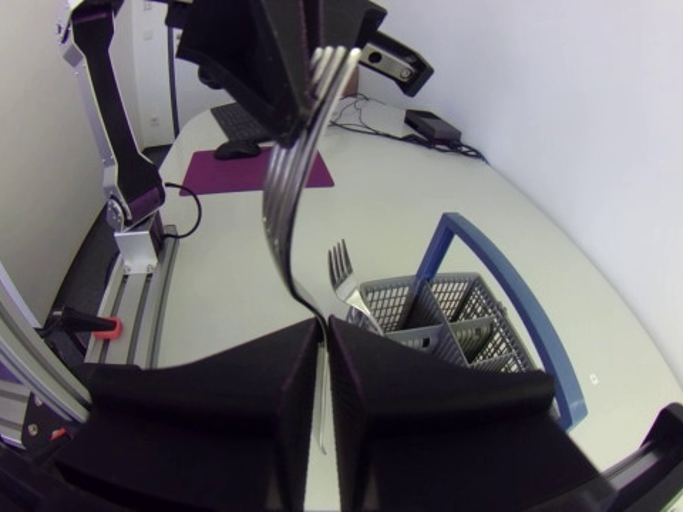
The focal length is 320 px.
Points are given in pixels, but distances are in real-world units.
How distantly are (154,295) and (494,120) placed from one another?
1032 mm

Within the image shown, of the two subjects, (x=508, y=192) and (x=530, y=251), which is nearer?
(x=530, y=251)

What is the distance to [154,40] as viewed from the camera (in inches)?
72.28

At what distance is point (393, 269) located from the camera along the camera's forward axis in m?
0.529

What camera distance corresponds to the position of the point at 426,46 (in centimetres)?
116.8

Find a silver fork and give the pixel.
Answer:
(288, 185)

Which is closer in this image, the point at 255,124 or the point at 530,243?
the point at 530,243

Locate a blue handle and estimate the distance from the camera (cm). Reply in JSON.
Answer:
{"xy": [527, 300], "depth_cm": 18.6}

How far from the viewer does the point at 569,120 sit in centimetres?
61.5

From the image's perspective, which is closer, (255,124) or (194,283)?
(194,283)

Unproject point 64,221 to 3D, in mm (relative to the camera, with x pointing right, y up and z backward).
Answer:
(-1512, 169, -1287)

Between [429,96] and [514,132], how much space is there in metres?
0.537

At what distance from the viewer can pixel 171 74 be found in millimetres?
2051

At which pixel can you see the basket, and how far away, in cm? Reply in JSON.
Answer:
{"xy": [438, 307], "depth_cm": 31.1}

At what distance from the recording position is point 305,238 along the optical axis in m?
0.568

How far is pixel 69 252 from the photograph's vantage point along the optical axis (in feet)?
4.373

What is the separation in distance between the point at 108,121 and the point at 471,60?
3.623ft

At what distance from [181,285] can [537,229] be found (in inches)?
30.07

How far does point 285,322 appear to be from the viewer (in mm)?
425

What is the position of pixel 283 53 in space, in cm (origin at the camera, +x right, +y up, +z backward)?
(-1.2, 4.4, -6.0)
